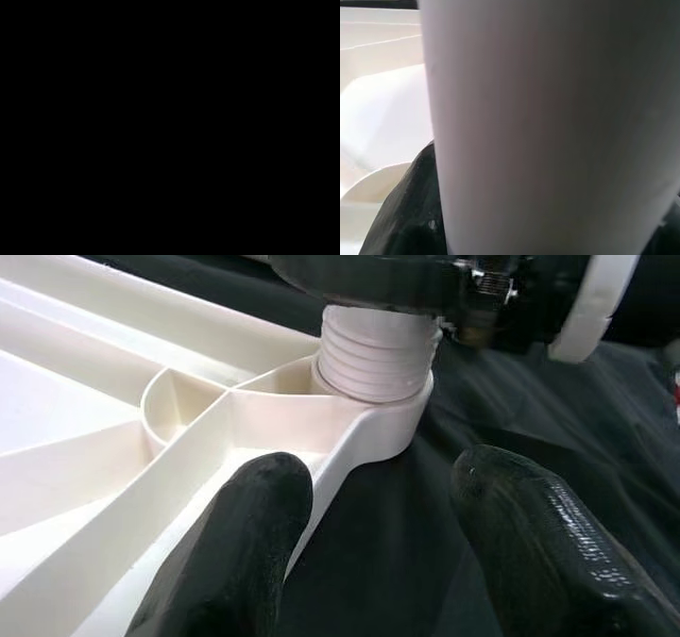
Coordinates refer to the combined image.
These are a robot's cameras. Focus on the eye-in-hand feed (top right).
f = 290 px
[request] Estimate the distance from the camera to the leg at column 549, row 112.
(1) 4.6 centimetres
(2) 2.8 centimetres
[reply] (1)
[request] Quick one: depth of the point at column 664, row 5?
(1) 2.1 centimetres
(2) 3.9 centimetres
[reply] (2)
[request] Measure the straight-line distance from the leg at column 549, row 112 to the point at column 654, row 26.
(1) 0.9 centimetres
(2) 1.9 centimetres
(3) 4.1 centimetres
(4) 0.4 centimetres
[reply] (2)
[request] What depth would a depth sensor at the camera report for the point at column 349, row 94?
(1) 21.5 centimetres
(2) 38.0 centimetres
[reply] (1)
